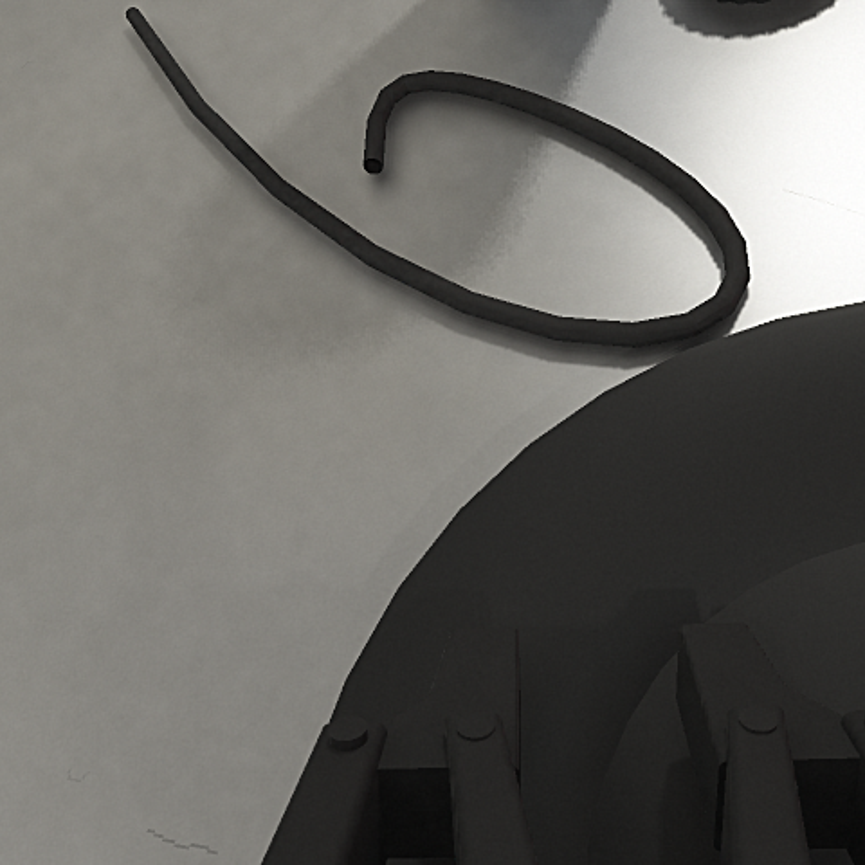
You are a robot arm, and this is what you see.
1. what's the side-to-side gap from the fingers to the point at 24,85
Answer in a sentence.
The left/right gap between the gripper fingers and the point at 24,85 measures 7.1 inches left.
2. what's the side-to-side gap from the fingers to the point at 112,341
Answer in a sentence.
The left/right gap between the gripper fingers and the point at 112,341 measures 4.4 inches left.
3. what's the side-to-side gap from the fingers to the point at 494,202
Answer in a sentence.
The left/right gap between the gripper fingers and the point at 494,202 measures 0.7 inches left.
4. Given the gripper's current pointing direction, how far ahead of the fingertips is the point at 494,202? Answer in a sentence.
Along the gripper's pointing direction, the point at 494,202 lies ahead of the fingertips by 4.7 inches.
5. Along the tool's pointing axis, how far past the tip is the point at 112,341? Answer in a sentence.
The remaining forward travel before the fingers are even with the point at 112,341 is 4.4 inches.
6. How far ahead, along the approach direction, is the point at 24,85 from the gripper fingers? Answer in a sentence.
Counting only the direction the gripper points, the point at 24,85 is ahead of the jaw tips by 9.1 inches.
